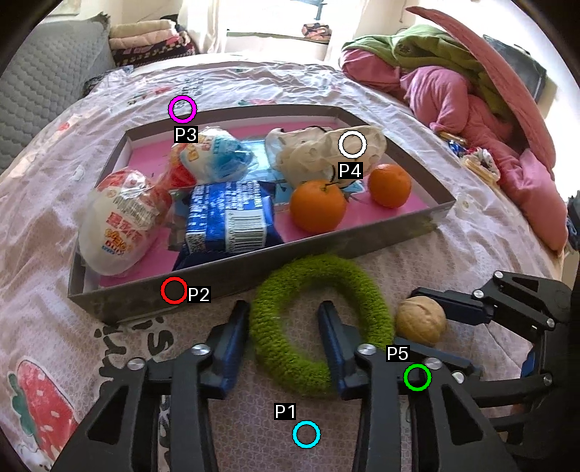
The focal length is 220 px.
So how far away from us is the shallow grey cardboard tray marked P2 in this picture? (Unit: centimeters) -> The depth is 10 centimeters.
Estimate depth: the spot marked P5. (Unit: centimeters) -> It's roughly 6 centimeters from the lens.
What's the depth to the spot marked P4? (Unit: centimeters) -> Looks like 14 centimeters.
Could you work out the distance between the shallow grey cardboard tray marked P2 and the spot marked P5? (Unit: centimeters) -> Just about 11 centimeters.
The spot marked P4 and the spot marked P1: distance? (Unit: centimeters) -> Best guess: 18 centimeters.
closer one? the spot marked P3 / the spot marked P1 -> I'd say the spot marked P1.
